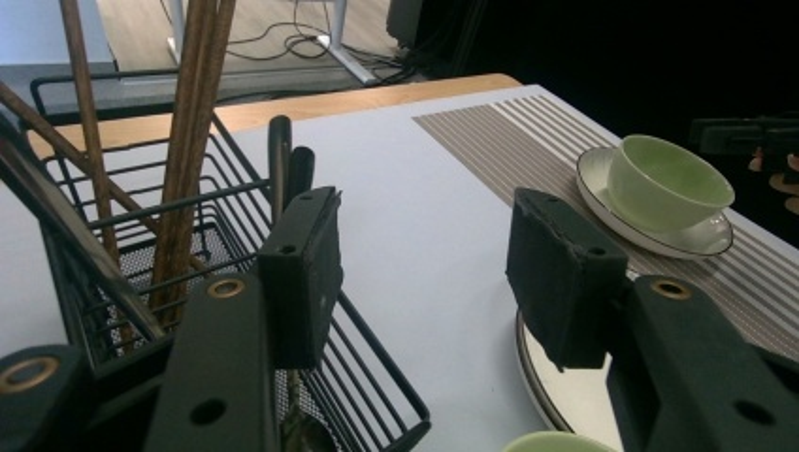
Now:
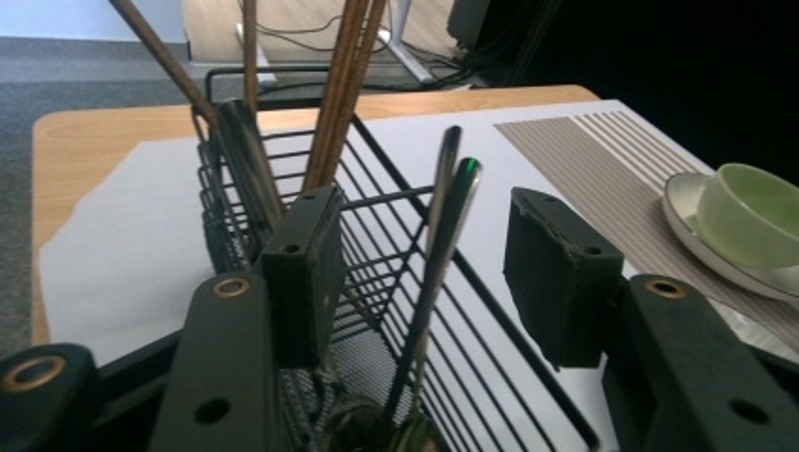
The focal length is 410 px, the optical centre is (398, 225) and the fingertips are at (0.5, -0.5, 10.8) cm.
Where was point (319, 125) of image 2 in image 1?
[174, 129]
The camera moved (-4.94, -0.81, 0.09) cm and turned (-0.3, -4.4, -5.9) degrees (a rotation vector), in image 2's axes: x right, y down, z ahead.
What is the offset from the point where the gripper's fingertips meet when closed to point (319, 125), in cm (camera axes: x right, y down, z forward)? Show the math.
Same point in image 1: (174, 129)
Lens distortion: small
With the camera's turn undone = (174, 129) rotated by (0.3, 4.4, 5.9) degrees = (224, 110)
Parallax in x = 224 − 319 = -95 px
Pixels from centre = 224 − 398 = -174 px
Depth = (focal length × move right − pixels from centre × move ahead) ÷ parallax = (410 × (-4.94) − (-174) × 0.09) ÷ (-95) = (-2025.4 − (-15.66)) ÷ (-95) = -2009.74 ÷ (-95) = 21.2 cm
Right of the camera = (x − centre x) × depth ÷ focal length = (319 − 398) × 21.2 ÷ 410 = -4.1 cm
Down from the camera = (y − centre y) × depth ÷ focal length = (125 − 225) × 21.2 ÷ 410 = -5.2 cm
From the fingertips = (right, down, depth) − fingertips = (-4.1, -5.2, 21.2) − (0.5, -0.5, 10.8) = (-4.6, -4.7, 10.4) cm
Would the fingertips close on that exact spot? no
